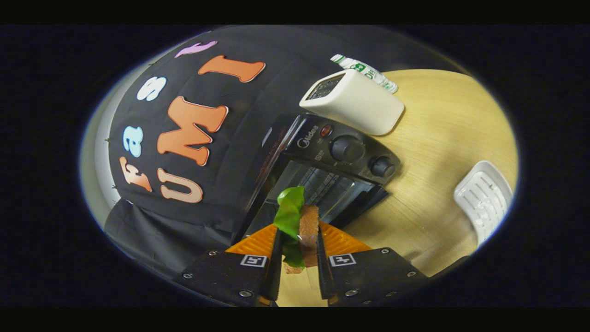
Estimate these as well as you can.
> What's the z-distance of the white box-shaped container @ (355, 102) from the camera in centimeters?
23.0
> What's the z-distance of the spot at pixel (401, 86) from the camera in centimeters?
24.3
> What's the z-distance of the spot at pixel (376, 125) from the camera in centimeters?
25.9
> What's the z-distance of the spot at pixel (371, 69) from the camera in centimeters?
25.3
